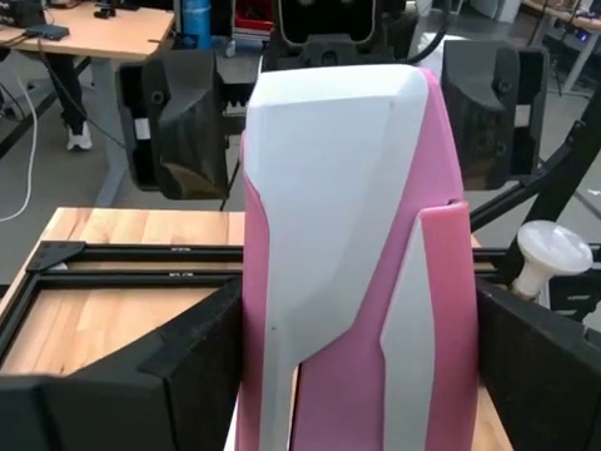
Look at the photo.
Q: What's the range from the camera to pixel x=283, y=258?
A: Approximately 3.3 inches.
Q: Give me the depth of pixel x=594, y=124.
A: Pixel x=594, y=124 sits about 19.9 inches away.
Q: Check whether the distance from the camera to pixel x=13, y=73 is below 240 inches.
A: yes
